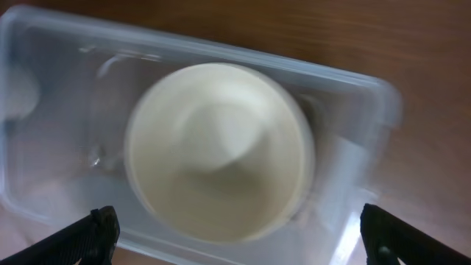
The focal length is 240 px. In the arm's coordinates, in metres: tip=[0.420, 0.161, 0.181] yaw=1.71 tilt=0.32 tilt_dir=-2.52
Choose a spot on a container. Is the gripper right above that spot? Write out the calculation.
Container: at (92, 62)
Spot straight below the gripper: (258, 138)
Error right in the picture ≈ -0.210 m
Error up in the picture ≈ 0.089 m
Picture right, in the arm's axes = (cos(yaw), sin(yaw)) = (cos(1.71), sin(1.71)) = (-0.139, 0.990)
Picture up, in the arm's axes = (-sin(yaw), cos(yaw)) = (-0.990, -0.139)
Move = error right * picture right + error up * picture up = -0.210 * (-0.139, 0.990) + 0.089 * (-0.990, -0.139) = (-0.059, -0.220) m
Goal = tip + move = (0.420, 0.161) + (-0.059, -0.220) = (0.361, -0.059) m
Length of the move = sqrt((-0.059)^2 + (-0.220)^2) = 0.228 m
Lined up (within 0.02 m)? 0.228 >= 0.02, so no
